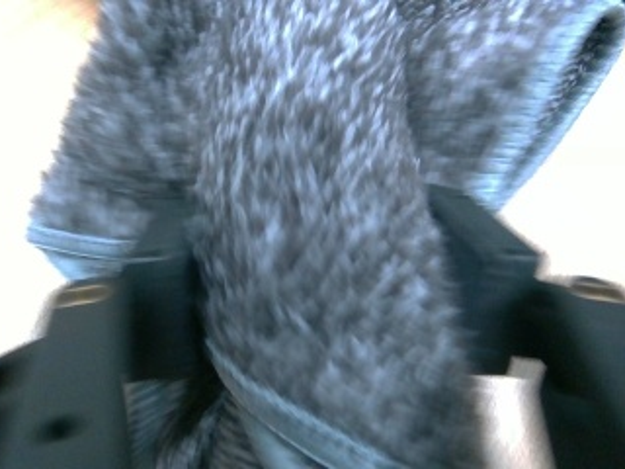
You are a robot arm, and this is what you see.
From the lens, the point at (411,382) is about 76 mm away.
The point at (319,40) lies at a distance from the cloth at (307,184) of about 30 mm.
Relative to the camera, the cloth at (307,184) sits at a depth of 81 mm.
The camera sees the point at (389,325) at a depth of 77 mm.
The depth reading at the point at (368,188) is 82 mm.
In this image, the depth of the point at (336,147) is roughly 83 mm.
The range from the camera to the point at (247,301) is 80 mm.
